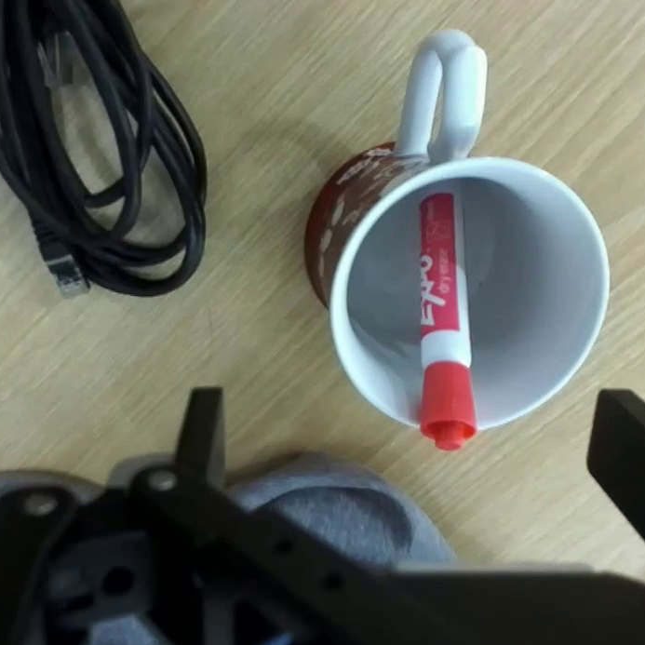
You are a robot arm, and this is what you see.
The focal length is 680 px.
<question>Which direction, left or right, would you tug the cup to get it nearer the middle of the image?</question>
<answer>left</answer>
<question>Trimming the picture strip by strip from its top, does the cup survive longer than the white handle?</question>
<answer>yes</answer>
